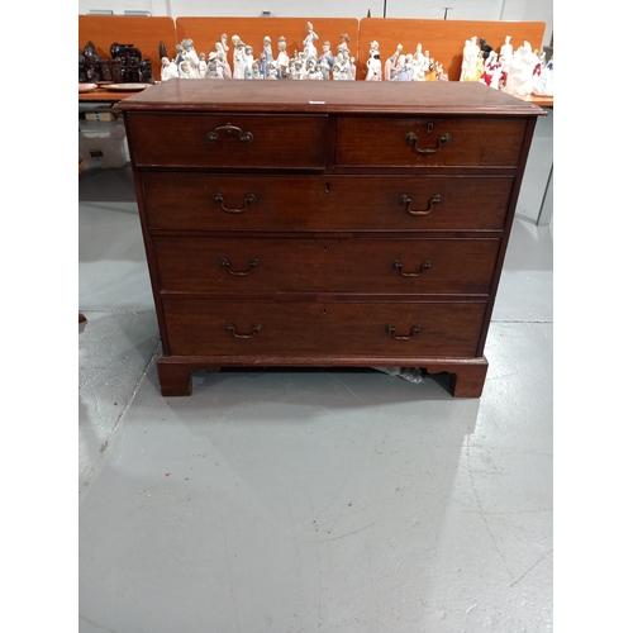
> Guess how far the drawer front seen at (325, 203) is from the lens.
1.89m
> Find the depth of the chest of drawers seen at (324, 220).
1.91m
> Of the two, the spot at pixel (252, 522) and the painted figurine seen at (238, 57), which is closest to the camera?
The spot at pixel (252, 522)
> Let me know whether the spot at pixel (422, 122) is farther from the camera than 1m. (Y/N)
Y
